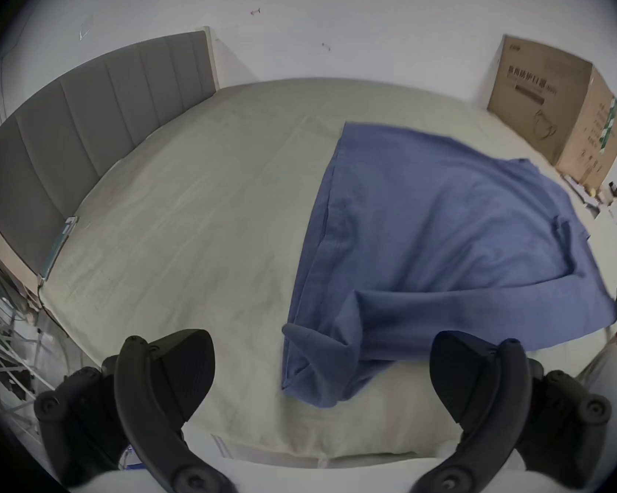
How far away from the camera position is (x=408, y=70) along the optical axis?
685 millimetres

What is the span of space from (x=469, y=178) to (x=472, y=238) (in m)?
0.14

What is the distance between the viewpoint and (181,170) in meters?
0.32

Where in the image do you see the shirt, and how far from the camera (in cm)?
(449, 236), 19.6 cm

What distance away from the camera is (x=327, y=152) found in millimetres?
317

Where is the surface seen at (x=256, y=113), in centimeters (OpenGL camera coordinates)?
(-14.3, 34.5, -46.8)

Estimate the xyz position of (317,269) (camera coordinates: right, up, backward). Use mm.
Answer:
(8, -21, -189)

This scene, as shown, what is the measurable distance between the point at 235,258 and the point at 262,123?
36.3 centimetres

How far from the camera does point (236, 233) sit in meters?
0.23

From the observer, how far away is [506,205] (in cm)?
21.6

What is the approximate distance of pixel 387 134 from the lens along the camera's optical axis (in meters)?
0.34

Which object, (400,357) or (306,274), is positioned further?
(306,274)

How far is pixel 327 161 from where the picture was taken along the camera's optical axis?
302 millimetres

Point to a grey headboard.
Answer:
[83,135]

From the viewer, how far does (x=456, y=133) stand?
1.278 ft

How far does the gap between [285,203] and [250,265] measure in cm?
9.1

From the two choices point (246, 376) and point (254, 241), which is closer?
point (246, 376)

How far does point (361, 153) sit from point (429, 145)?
0.15 meters

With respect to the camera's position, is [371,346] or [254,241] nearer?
[371,346]
